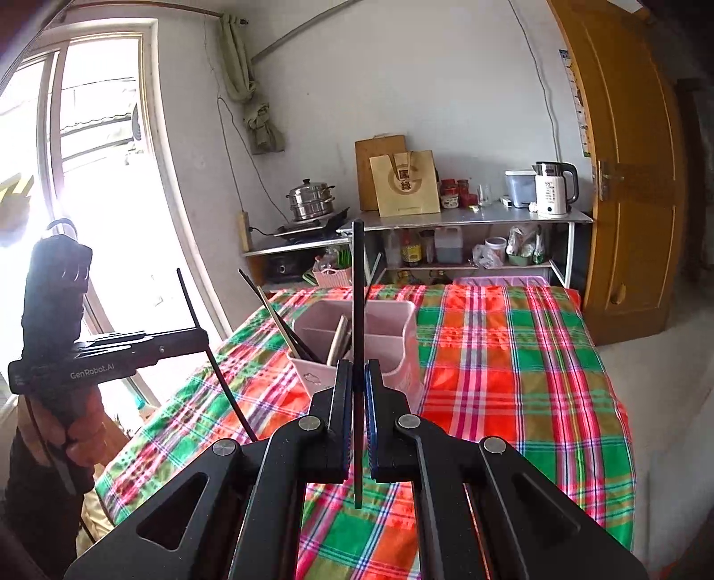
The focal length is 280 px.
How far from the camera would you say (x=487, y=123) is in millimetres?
1156

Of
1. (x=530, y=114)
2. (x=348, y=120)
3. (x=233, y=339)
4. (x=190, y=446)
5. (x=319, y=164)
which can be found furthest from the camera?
(x=319, y=164)

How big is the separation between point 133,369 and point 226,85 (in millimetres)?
1865

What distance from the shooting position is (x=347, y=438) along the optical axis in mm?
75

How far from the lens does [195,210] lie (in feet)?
4.057

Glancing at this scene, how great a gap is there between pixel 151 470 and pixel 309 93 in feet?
6.383

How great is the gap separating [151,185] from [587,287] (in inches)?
92.37

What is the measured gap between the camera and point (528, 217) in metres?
0.978

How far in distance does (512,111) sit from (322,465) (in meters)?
1.710

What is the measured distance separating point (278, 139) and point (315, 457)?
6.441 ft

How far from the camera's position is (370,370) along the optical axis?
0.109 m

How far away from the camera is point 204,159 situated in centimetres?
121.7

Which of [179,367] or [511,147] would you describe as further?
[179,367]

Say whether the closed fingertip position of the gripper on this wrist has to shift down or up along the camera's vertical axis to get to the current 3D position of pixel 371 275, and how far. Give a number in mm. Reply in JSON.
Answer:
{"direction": "up", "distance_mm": 156}

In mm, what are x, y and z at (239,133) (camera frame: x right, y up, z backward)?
(-726, 1050, -1391)

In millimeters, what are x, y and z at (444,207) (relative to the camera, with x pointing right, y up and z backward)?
(468, 485, -1334)

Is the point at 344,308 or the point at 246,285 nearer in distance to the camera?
the point at 344,308

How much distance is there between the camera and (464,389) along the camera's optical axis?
35.3 cm

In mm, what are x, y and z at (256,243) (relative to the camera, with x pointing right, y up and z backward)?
(-617, 351, -1620)

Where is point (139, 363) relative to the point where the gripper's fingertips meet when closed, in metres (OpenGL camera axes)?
(-0.142, -0.005, -0.006)

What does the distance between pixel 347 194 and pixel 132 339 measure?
1652 mm

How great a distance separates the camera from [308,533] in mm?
213

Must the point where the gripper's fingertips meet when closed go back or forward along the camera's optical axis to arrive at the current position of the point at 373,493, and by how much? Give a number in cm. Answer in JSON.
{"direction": "forward", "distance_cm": 12.0}

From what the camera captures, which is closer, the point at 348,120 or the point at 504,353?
the point at 504,353

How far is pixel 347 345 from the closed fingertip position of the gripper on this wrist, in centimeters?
20.0

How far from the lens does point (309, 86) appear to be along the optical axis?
1.357 meters

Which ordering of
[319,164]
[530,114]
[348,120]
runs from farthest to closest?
[319,164] → [348,120] → [530,114]
